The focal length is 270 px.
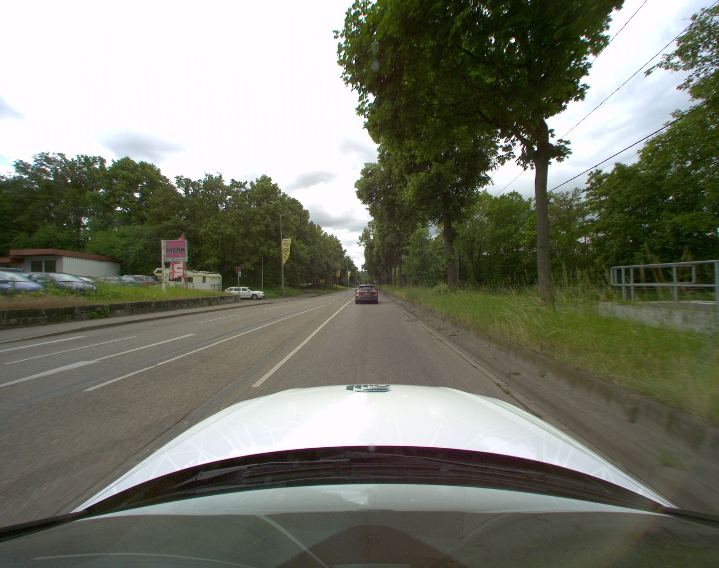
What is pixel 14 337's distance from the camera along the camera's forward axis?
8437 mm

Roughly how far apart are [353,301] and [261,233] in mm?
26789

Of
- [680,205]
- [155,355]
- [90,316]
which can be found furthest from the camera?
[680,205]

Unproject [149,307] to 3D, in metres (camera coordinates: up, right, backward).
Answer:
(-1.42, -12.16, -15.19)

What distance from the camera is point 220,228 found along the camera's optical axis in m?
32.9

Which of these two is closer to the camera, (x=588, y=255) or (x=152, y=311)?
(x=152, y=311)

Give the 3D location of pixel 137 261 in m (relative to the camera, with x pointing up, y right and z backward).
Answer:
(2.41, -26.75, -31.64)

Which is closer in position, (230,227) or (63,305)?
(63,305)

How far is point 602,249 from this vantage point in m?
20.4

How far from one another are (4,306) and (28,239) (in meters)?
36.6

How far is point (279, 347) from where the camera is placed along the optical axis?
6703 millimetres

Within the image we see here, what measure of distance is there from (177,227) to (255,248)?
10380 millimetres

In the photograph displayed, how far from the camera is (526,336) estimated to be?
14.8 ft

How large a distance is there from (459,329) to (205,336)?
24.7 feet

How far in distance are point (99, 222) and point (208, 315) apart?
35.5 meters

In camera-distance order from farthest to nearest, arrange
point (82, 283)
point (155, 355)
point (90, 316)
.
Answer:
point (82, 283), point (90, 316), point (155, 355)

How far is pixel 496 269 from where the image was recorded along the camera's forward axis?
40.3 meters

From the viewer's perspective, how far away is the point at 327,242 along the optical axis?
74134 mm

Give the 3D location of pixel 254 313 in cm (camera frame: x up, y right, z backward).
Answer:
(-171, -621, -1516)

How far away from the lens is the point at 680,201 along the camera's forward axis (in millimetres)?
15652

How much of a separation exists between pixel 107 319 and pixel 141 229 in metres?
27.8

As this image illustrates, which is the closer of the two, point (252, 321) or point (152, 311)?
point (252, 321)

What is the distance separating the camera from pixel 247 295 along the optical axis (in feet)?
101
